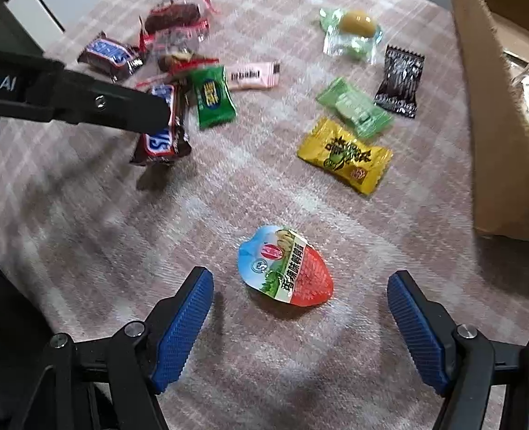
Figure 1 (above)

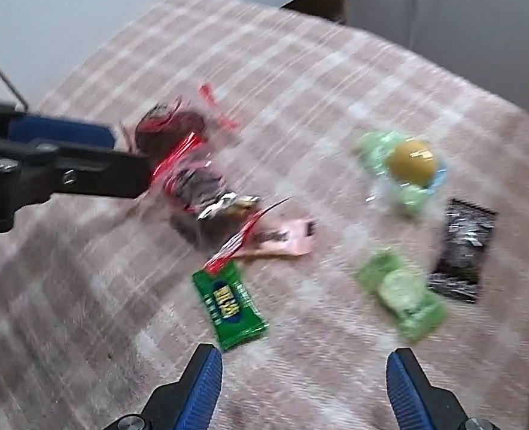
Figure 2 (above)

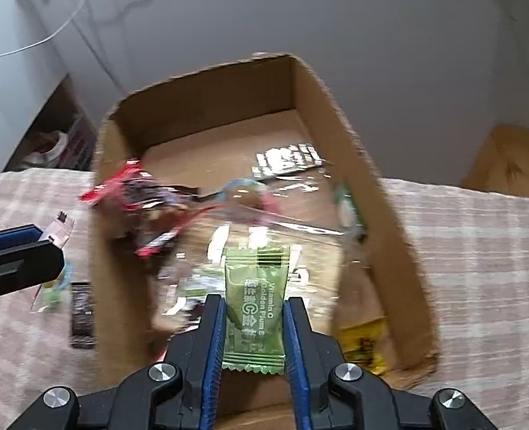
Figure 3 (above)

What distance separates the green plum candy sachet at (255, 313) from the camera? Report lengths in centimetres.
12.3
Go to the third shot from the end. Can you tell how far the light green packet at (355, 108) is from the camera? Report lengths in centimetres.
15.5
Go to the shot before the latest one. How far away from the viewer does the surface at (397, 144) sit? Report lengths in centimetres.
20.1
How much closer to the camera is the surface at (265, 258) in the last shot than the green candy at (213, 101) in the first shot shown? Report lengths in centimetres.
4.0
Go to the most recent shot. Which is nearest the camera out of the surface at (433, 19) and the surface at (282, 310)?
surface at (282, 310)
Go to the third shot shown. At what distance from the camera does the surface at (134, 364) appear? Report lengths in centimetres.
17.9
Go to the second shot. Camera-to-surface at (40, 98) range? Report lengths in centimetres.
33.2
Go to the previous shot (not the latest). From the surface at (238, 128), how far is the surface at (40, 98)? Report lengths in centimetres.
25.2
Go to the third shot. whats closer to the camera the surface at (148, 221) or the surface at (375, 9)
surface at (148, 221)
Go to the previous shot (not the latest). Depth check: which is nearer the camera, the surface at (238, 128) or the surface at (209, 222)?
surface at (209, 222)
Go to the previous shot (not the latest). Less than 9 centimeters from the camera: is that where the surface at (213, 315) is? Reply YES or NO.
NO.
